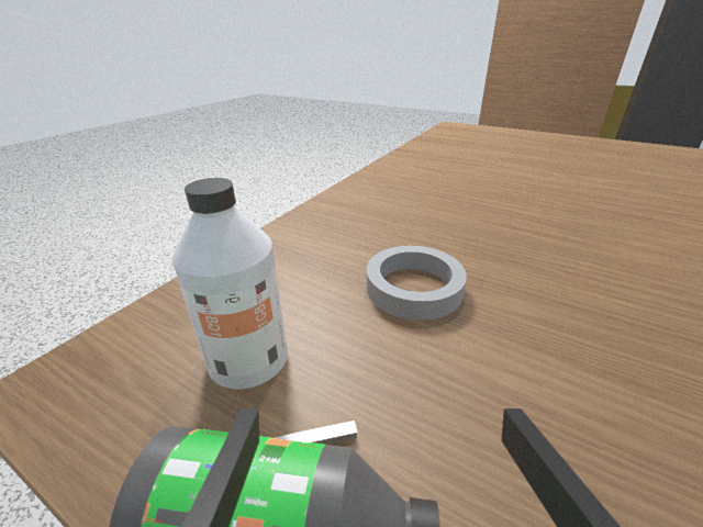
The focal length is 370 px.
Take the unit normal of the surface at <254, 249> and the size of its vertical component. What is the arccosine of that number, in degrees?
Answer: 56
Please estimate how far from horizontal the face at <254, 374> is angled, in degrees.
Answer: 89
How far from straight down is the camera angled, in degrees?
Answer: 57
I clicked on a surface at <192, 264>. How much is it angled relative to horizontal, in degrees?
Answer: 55
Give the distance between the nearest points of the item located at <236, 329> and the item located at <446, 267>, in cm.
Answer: 10
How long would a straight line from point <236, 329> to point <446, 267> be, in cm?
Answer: 24
